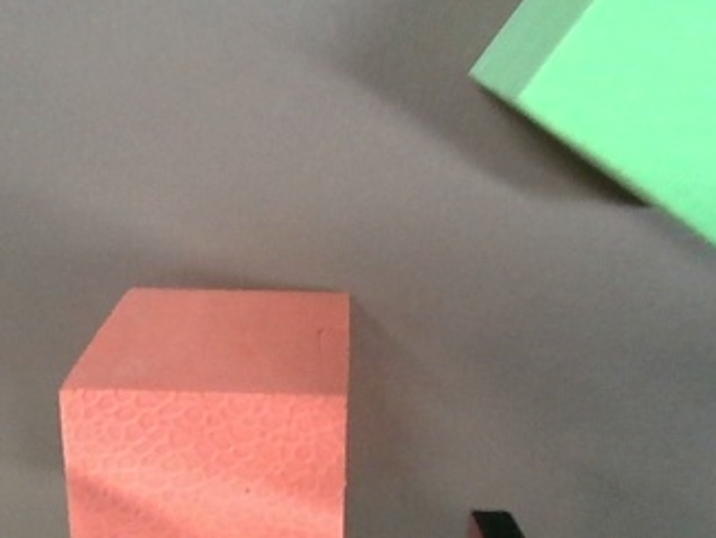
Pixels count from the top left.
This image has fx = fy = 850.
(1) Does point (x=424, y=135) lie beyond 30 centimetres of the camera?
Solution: no
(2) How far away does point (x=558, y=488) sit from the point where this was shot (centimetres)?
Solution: roughly 24.6 centimetres
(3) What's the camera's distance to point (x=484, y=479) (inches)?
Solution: roughly 9.6 inches
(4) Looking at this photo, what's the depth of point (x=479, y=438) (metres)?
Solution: roughly 0.241 metres
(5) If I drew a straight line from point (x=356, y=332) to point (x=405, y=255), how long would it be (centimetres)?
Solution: roughly 2.5 centimetres
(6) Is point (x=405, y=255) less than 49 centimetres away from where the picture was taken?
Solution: yes
